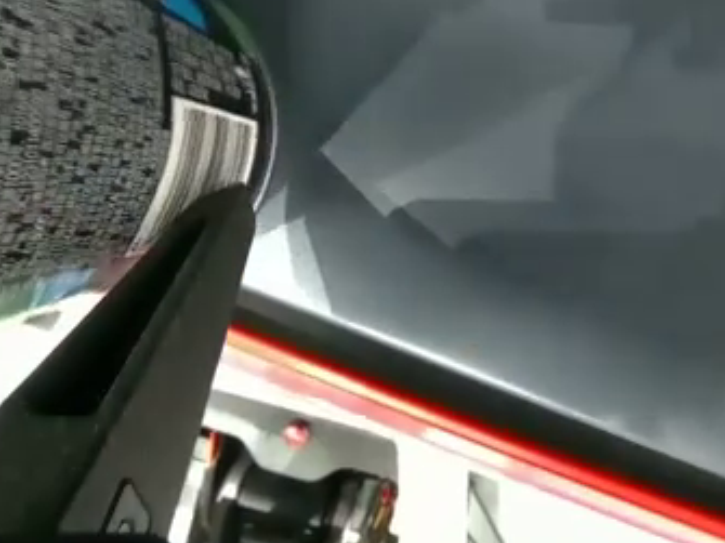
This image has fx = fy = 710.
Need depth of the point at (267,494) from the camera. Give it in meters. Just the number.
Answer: 0.890
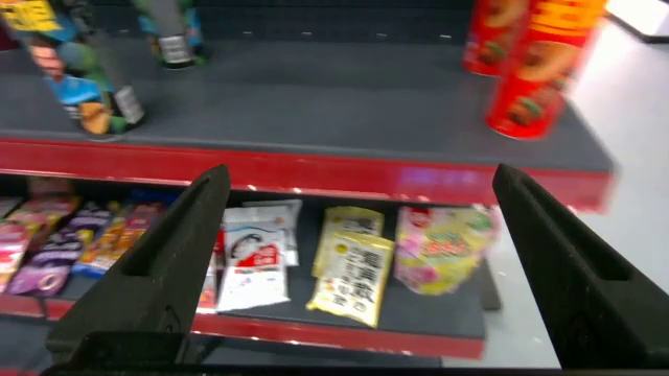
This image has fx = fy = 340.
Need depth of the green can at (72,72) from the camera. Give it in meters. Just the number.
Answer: 0.309
